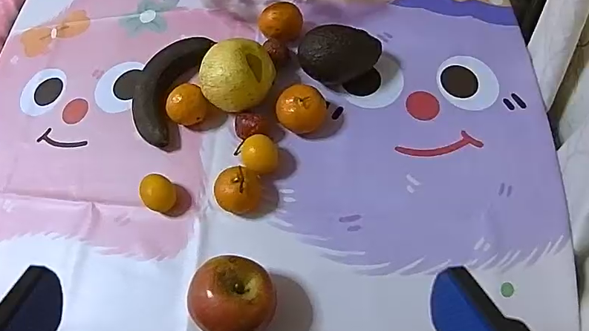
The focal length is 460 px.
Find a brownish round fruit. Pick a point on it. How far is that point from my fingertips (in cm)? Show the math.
Where the fingertips would meet: pixel (251, 264), depth ~ 12.9 cm
Brownish round fruit: pixel (231, 289), depth ~ 30.8 cm
Ahead = object depth - fingertip depth = 30.8 - 12.9 = 17.9 cm
Right of the fingertips ~ -1.2 cm
Down from the fingertips ~ 6.9 cm
Straight-line distance = sqrt(ahead**2 + right**2 + down**2) = sqrt(17.9**2 + (-1.2)**2 + 6.9**2) = 19.2 cm
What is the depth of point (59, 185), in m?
0.436
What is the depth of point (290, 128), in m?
0.404
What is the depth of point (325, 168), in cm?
39.6
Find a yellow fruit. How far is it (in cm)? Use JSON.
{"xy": [157, 192], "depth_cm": 38.8}
